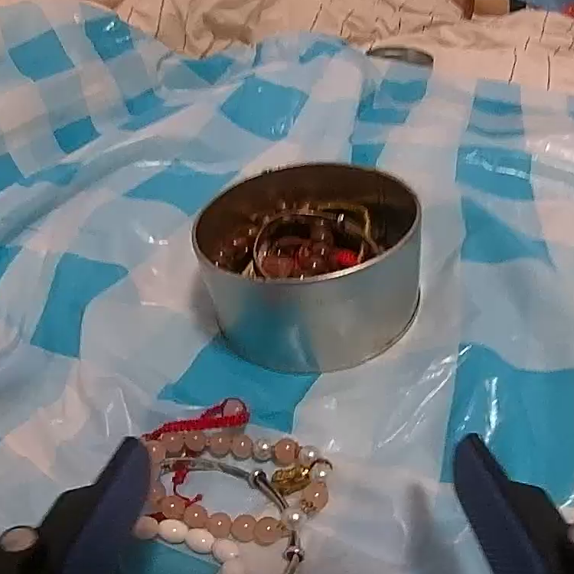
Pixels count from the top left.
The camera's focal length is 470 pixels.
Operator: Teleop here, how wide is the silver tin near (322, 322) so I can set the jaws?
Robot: About 8.5 cm
